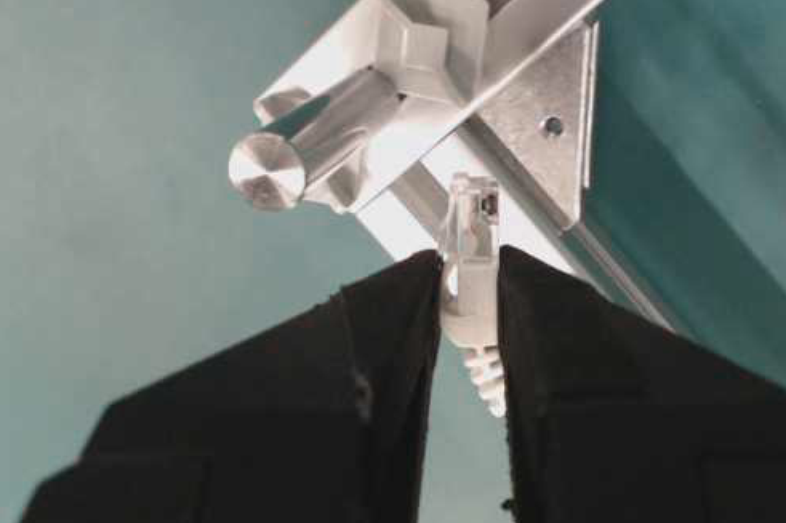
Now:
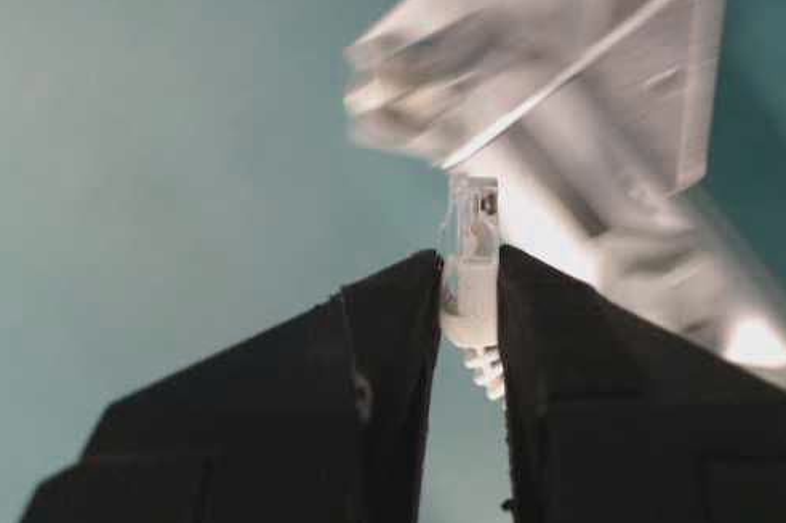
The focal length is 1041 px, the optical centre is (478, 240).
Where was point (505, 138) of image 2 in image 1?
[403, 181]
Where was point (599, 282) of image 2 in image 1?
hidden
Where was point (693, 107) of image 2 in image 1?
[581, 146]
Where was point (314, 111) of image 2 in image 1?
hidden
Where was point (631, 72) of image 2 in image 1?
[520, 114]
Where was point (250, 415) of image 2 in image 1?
on the gripper
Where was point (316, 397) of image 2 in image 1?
on the gripper
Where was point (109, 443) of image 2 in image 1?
on the gripper
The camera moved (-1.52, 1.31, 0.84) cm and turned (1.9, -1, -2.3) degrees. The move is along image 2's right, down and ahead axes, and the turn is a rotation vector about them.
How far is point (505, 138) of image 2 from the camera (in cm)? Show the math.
Same point in image 1: (403, 181)
Lens distortion: small
With the camera's turn undone = (403, 181) rotated by (-1.9, 1, 2.3) degrees = (423, 213)
Disparity in x = 423 - 505 = -82 px
Pixels from centre = 423 - 478 = -55 px
Depth = (focal length × move right - pixels from centre × move ahead) / disparity = (1041 × (-1.52) - (-55) × 0.84) / (-82) = (-1582.32 - (-46.2)) / (-82) = -1536.12 / (-82) = 18.7 cm
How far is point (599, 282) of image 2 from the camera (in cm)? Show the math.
Same point in image 1: hidden, so can't triangulate
Depth ≈ 18.9 cm
